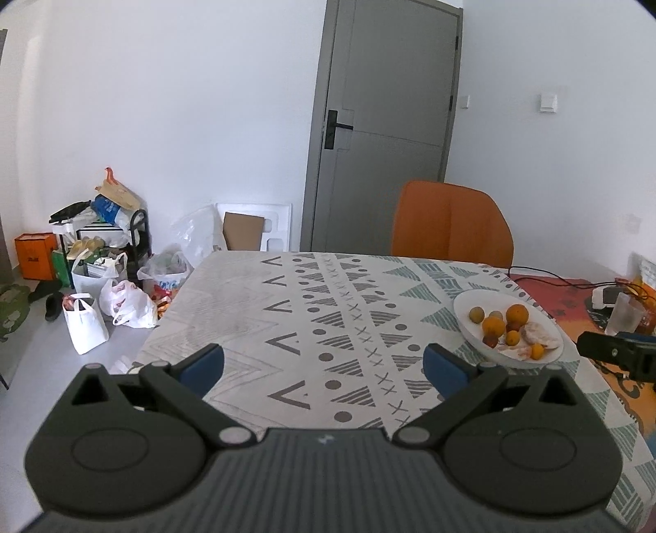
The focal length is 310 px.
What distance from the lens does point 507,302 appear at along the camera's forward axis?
0.483 m

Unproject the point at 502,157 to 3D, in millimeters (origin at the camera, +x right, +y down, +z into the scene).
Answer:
(875, -571, 1243)

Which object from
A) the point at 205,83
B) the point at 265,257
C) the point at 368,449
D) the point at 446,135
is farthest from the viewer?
the point at 446,135

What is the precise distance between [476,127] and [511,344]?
1500 mm

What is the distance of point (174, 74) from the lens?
1329 mm

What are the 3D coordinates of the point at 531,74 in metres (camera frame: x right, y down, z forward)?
(0.940, -0.903, 0.920)

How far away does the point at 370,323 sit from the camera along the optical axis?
1.455 feet

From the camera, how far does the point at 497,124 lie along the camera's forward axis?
1239 millimetres

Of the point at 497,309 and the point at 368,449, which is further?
the point at 497,309

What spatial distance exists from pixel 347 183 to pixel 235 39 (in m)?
1.116

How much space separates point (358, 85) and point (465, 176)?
0.814 m

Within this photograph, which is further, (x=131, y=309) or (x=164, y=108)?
(x=164, y=108)

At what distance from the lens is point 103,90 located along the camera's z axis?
4.120ft

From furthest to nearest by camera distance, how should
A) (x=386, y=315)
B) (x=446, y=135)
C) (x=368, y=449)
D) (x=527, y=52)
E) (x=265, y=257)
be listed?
(x=446, y=135) > (x=527, y=52) > (x=265, y=257) > (x=386, y=315) > (x=368, y=449)

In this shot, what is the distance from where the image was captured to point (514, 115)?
1105mm

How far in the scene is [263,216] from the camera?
5.802 feet

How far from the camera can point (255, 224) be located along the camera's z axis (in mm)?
1755

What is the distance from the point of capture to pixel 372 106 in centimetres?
158.1

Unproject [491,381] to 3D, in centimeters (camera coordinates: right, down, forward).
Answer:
(5.0, 3.2, 7.7)

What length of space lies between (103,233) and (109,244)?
0.276 ft

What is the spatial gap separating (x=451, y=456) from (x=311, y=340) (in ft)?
1.139

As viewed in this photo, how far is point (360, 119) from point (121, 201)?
1.478m

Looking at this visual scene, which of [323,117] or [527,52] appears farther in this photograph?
[323,117]
